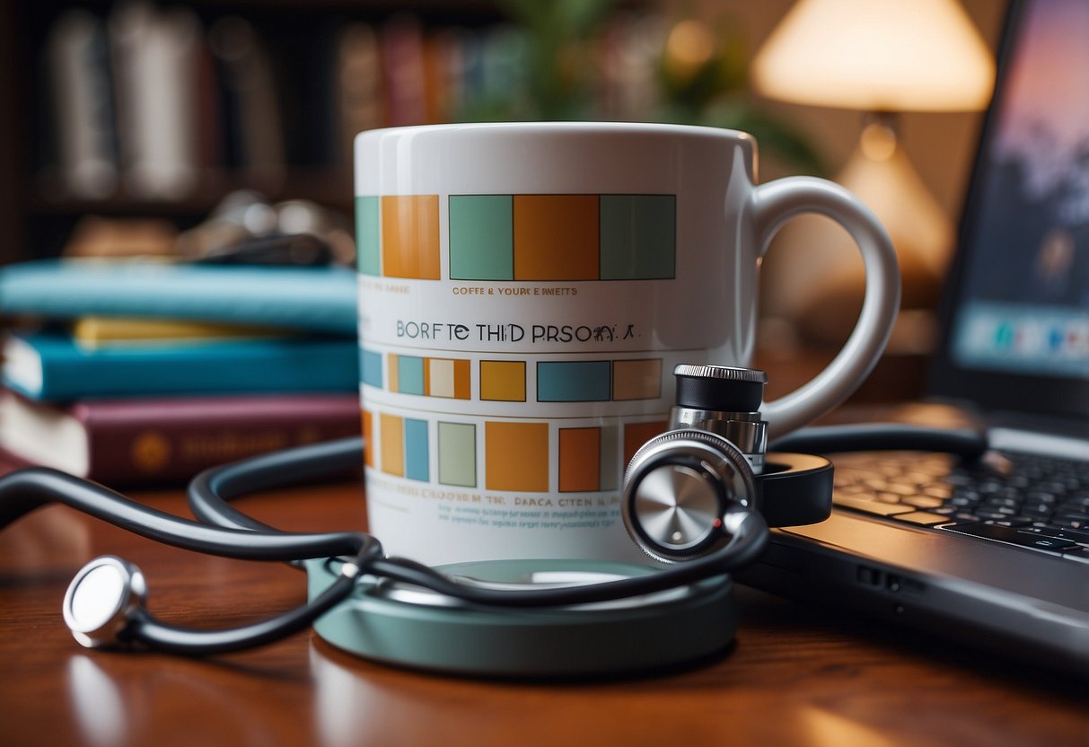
### Please verify whether the lens is less than 14 cm from the green coaster. True or false?
false

### In the actual world, the white ceramic mug at [560, 319] is how far from the green coaster at [528, 630]?
I'd say 7.2 cm.

### Camera distance of the white ceramic mug?
34.5 cm or so.

